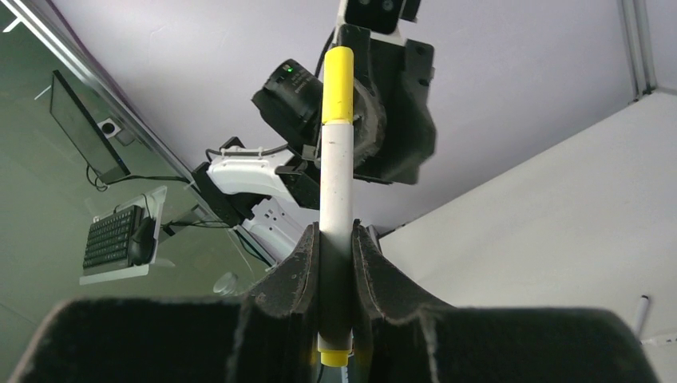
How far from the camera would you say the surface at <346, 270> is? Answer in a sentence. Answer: I'd estimate 0.122 metres.
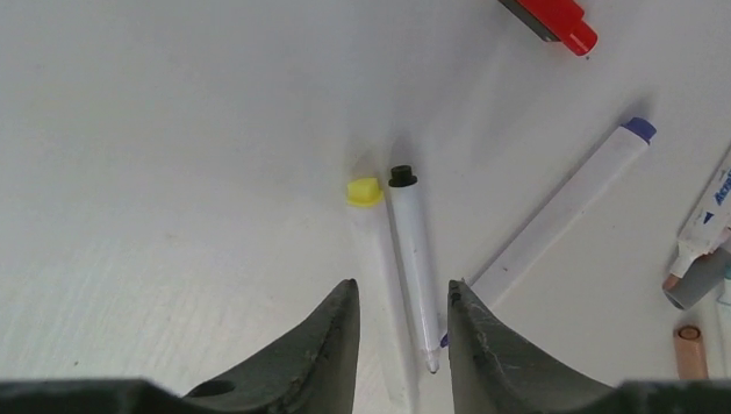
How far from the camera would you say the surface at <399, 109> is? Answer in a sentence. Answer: I'd estimate 0.165 metres.
